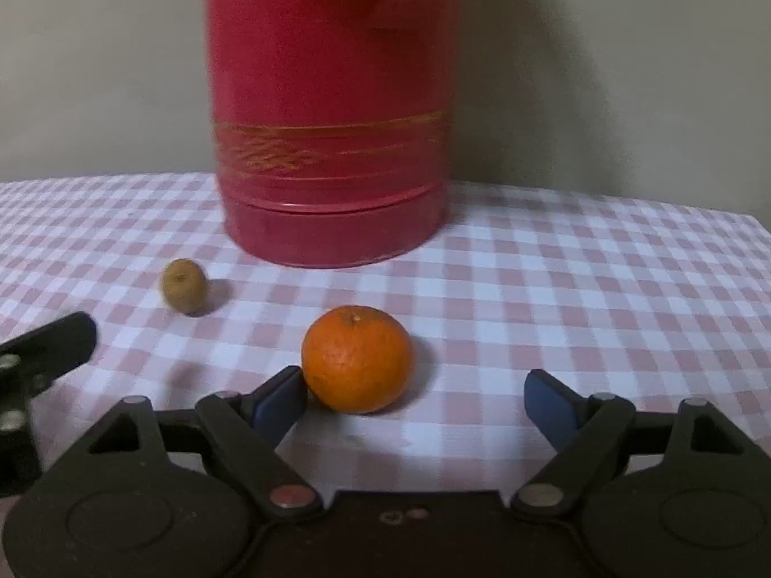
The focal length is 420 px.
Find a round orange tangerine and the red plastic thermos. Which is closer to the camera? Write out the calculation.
Round orange tangerine: pixel (357, 358), depth: about 12.4 cm
Red plastic thermos: pixel (332, 78), depth: about 17.1 cm
Compare the depths: 12.4 < 17.1
Closer to the camera: round orange tangerine
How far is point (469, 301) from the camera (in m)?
0.21
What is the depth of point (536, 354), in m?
0.18
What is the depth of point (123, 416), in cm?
7.3
